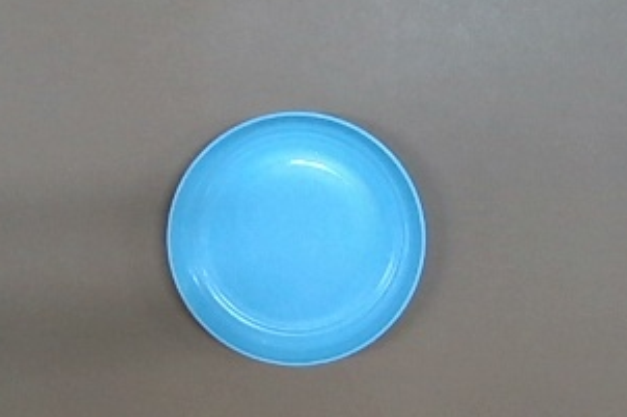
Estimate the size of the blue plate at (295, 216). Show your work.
True size ~ 19.6 cm
Edges: (167, 238), (424, 238)
Size in the image = 424 - 167 = 257 px
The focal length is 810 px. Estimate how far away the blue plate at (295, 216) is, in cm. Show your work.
Depth = focal length * true size / size in the image = 810 * 19.6 / 257 = 61.8 cm
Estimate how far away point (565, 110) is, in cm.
61.6
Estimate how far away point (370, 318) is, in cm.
62.7
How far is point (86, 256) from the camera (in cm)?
63.9
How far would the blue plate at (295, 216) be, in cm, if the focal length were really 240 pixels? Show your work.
Depth = focal length * true size / size in the image = 240 * 19.6 / 257 = 18.3 cm
